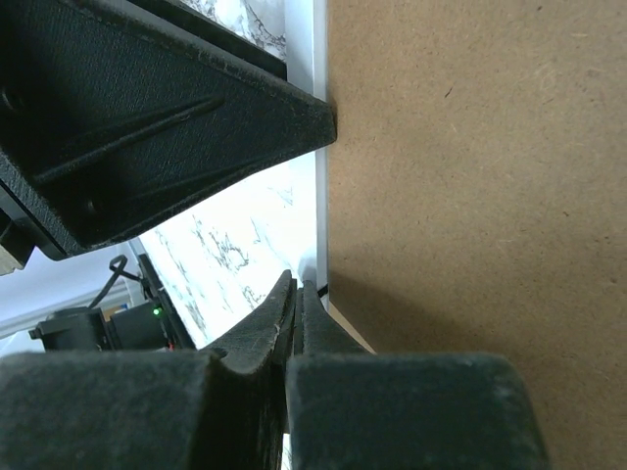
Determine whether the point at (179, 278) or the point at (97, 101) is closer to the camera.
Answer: Closer: the point at (97, 101)
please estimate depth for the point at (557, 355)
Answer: Looks like 3 inches.
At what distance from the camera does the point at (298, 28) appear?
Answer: Somewhere near 5 inches.
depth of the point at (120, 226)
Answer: About 4 inches from the camera.
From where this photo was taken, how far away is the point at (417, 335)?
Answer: Depth: 5 inches.
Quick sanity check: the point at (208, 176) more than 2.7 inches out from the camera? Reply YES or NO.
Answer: YES
